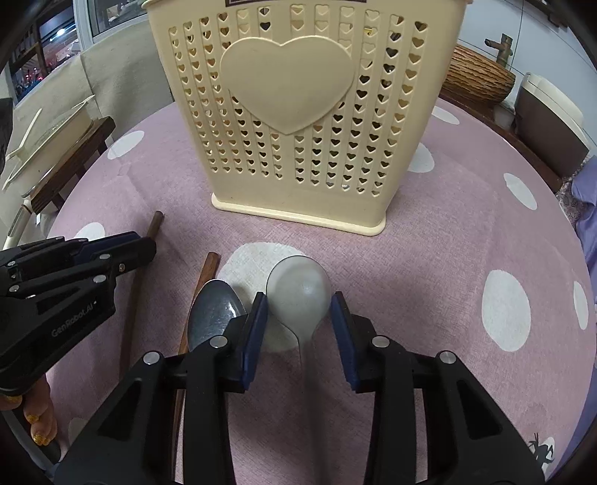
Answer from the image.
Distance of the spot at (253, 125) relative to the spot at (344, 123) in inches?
approximately 1.8 inches
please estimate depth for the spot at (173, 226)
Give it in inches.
approximately 6.3 inches
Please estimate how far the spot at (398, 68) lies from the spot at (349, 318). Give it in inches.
approximately 4.1 inches
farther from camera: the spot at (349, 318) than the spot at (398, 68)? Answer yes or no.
yes
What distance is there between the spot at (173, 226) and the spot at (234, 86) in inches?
approximately 4.7 inches
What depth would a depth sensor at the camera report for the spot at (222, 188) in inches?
approximately 6.0 inches
